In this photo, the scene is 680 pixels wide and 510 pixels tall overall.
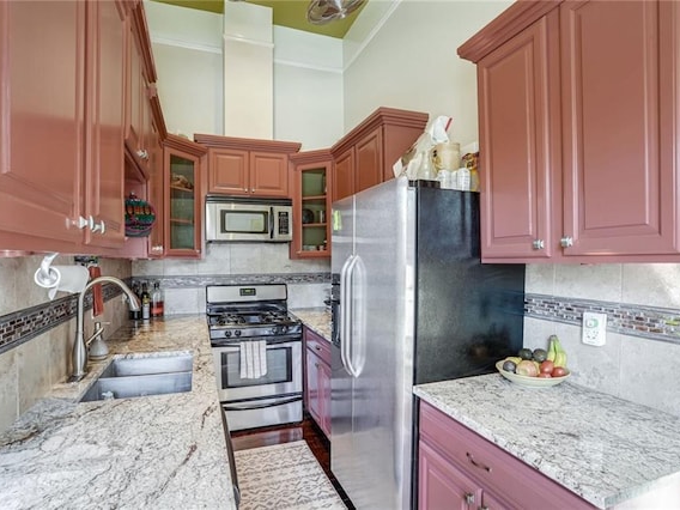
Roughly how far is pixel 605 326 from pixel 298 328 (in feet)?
7.44

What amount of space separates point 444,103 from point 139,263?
9.57 feet

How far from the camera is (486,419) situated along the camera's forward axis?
4.05 feet

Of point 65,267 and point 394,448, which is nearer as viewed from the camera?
point 65,267

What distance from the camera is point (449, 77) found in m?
2.28

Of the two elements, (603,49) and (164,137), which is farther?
(164,137)

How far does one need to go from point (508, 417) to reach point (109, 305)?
2.44m

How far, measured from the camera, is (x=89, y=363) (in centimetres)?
185

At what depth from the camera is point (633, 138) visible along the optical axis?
3.38 ft

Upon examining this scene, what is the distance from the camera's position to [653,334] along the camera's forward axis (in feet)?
4.24

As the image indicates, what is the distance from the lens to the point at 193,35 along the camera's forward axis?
3.50 metres

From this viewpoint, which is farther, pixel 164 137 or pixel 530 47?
pixel 164 137

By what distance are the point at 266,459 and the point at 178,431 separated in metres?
1.70

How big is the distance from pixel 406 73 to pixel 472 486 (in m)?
2.64

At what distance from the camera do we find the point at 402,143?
2.43 metres

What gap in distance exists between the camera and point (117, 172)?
1235mm

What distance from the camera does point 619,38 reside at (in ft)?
3.49

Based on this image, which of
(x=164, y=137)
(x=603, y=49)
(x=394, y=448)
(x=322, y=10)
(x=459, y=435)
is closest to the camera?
(x=603, y=49)

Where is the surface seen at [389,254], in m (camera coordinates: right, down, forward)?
(0.23, 0.00, 1.68)

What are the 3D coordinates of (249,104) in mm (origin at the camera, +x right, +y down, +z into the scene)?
(-868, -1450, 3578)

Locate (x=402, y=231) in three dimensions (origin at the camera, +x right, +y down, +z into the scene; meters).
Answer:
(0.28, -0.10, 1.60)

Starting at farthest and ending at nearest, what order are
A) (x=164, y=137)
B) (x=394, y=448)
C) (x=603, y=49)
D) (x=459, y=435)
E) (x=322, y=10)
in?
(x=164, y=137) → (x=322, y=10) → (x=394, y=448) → (x=459, y=435) → (x=603, y=49)

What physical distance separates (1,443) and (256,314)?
2404 millimetres
